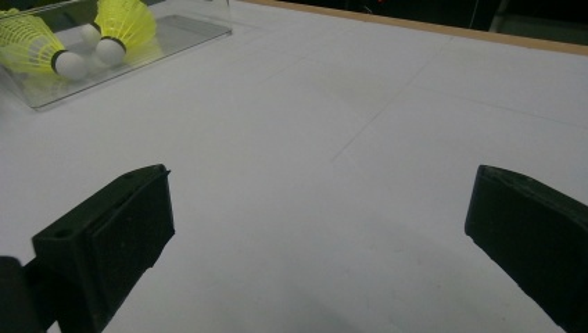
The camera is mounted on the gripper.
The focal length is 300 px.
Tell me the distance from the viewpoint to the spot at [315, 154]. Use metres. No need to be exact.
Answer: Roughly 0.21 m
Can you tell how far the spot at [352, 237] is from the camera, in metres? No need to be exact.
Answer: Roughly 0.16 m
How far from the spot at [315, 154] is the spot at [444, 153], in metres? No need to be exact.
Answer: Roughly 0.09 m
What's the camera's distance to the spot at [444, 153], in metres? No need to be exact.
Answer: Roughly 0.21 m
